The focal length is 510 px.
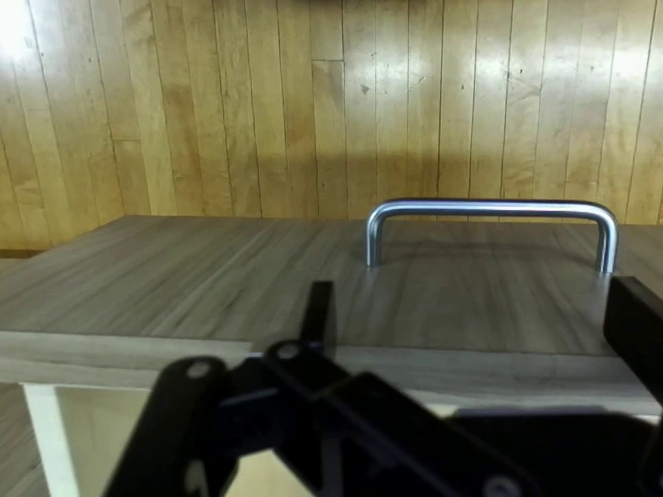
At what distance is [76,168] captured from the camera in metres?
1.050

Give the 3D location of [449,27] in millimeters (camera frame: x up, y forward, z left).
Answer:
(385, 865, -206)

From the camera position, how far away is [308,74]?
92.7cm

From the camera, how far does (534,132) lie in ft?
2.914

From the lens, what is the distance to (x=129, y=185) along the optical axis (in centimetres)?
103.9

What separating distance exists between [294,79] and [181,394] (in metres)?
0.897

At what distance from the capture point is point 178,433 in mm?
93

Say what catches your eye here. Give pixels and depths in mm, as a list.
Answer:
- plank floor (413,103): 911 mm

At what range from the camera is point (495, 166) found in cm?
91.7

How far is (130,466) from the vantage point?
8.7cm

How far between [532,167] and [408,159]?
22.9 cm

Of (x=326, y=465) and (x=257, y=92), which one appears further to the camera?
(x=257, y=92)

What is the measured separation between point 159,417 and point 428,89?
0.888m

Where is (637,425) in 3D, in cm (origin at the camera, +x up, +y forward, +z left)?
(-3.3, 8.9, -5.7)

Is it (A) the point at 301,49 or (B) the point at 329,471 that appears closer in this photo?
(B) the point at 329,471

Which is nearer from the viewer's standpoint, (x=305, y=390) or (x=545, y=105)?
(x=305, y=390)

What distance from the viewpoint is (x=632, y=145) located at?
2.838 ft

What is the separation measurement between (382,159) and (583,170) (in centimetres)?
36.8
